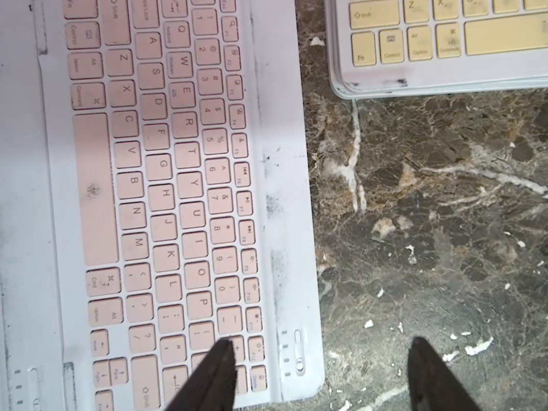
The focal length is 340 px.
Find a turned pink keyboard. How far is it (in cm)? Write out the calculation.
Position in the image: (161, 119)
Edges: (79, 204), (254, 192)
Apparent size = sqrt((254 - 79)**2 + (204 - 192)**2) = 175 px
True size ~ 10.0 cm
Distance = focal length * true size / apparent size = 340 * 10.0 / 175 = 19.4 cm
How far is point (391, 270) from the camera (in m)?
0.227
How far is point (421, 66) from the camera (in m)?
0.216
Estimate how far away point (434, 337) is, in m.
0.231
